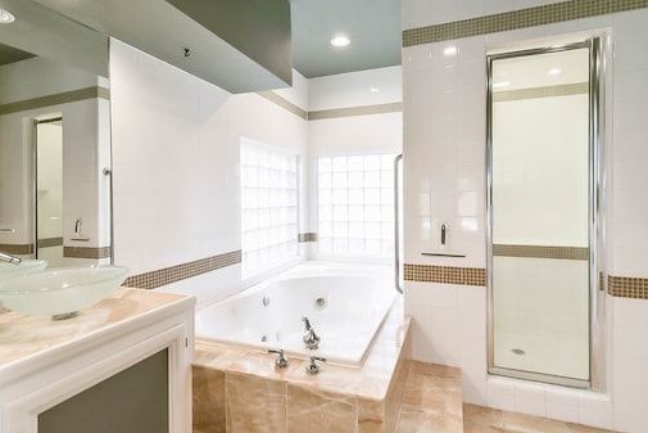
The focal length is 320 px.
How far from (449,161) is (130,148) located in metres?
1.87

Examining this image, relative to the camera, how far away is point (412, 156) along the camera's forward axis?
2.01 metres

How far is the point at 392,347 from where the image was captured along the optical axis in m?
1.74

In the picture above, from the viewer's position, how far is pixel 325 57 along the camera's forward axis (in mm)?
3179

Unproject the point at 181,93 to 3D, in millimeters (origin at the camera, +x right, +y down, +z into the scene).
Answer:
(-942, -831, 2123)

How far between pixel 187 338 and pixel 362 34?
2638 millimetres

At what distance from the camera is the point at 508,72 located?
2028 millimetres

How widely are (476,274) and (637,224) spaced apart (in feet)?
2.77

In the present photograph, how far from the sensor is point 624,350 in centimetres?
168

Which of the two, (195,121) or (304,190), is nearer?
(195,121)

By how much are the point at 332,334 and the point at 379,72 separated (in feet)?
9.15

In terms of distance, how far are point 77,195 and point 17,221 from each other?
24 cm

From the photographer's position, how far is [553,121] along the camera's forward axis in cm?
212

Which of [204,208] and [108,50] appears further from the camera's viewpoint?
[204,208]

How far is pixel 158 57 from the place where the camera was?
1.91m

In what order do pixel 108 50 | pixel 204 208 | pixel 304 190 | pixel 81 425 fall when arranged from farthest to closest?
pixel 304 190
pixel 204 208
pixel 108 50
pixel 81 425

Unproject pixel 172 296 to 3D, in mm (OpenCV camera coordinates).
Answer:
(-686, 355, 1531)

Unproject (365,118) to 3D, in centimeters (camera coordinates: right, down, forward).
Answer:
(49, -114, 358)

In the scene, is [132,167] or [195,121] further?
[195,121]

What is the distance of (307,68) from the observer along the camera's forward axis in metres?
3.48

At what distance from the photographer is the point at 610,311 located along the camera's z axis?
5.63 feet

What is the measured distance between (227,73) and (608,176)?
2400 millimetres

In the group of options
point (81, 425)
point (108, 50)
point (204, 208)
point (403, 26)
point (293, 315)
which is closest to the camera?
point (81, 425)
